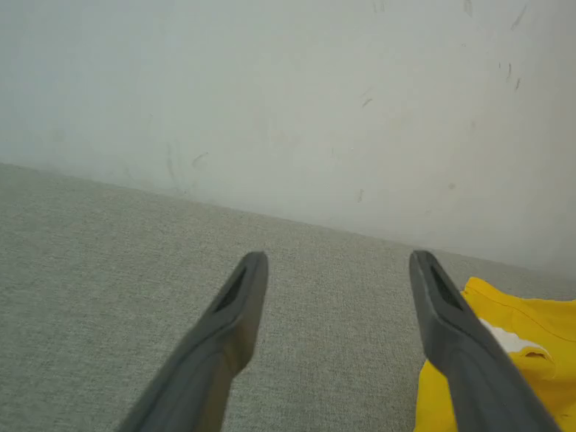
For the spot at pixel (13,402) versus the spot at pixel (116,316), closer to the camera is the spot at pixel (13,402).
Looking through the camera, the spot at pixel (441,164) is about 47.9 centimeters away.
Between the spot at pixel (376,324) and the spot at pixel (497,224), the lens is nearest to the spot at pixel (376,324).
